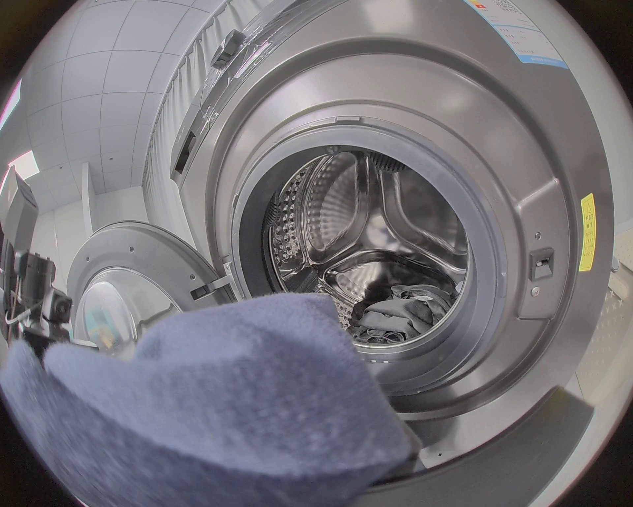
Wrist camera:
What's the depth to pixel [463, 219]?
9.5 centimeters
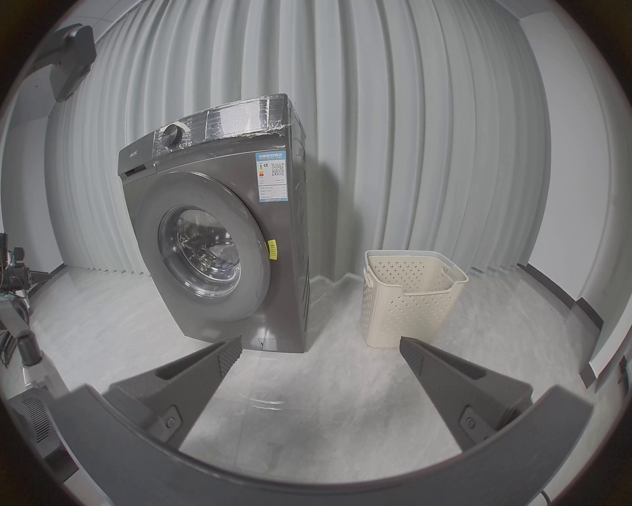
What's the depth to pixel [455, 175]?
81.1 centimeters
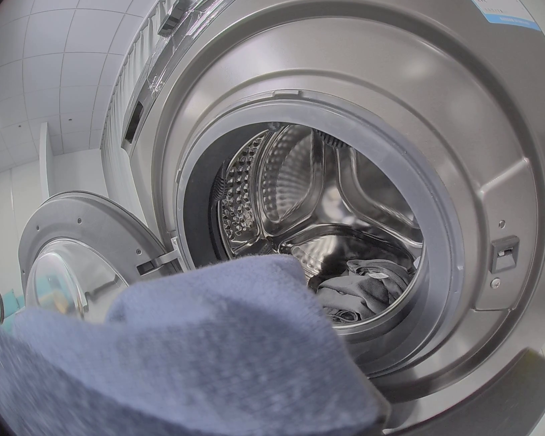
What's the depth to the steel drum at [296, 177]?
44.5 centimeters
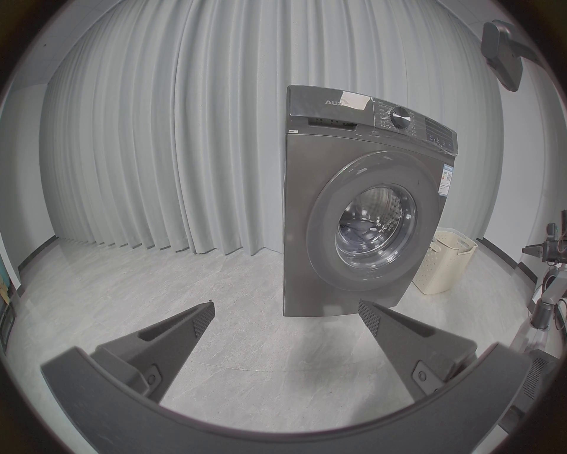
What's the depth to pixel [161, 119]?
66.6 centimeters
